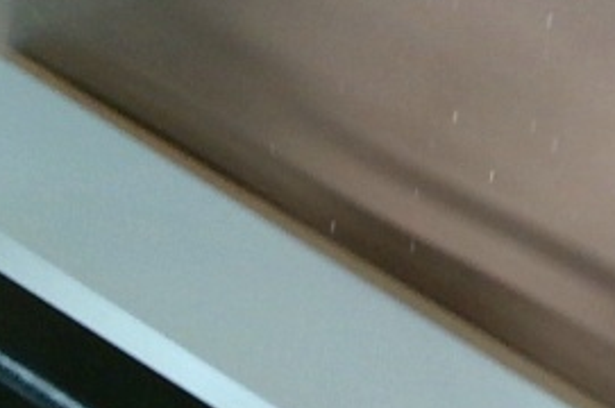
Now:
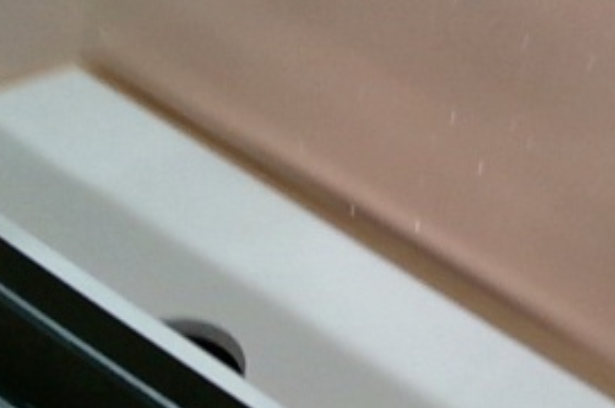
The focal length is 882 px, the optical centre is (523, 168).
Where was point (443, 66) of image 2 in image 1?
[446, 51]
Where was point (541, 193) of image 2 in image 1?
[565, 208]
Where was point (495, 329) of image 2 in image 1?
[507, 373]
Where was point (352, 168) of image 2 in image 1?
[332, 175]
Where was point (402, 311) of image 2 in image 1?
[393, 351]
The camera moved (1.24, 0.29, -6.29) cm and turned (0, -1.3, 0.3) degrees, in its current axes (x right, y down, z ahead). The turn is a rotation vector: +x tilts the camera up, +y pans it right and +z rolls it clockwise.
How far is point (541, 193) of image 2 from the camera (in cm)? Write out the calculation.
Same point in image 1: (565, 208)
Lens distortion: small
Without the rotation = (565, 208) rotated by (0, 1.3, -0.3) degrees = (585, 208)
Parallax in x = 585 - 541 = 44 px
Pixels from centre = 585 - 523 = 62 px
Depth = (focal length × move right - pixels from centre × move ahead) / parallax = (882 × 1.24 - 62 × (-6.29)) / 44 = (1093.68 - (-389.98)) / 44 = 1483.66 / 44 = 33.7 cm
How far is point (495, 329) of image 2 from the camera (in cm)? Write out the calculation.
Same point in image 1: (507, 373)
Lens distortion: small
Without the rotation = (507, 373) rotated by (0, 1.3, -0.3) degrees = (528, 373)
Parallax in y = 373 - 329 = 44 px
Pixels from centre = 373 - 168 = 205 px
Depth = (focal length × move down - pixels from centre × move ahead) / parallax = (882 × 0.29 - 205 × (-6.29)) / 44 = (255.78 - (-1289.45)) / 44 = 1545.23 / 44 = 35.1 cm
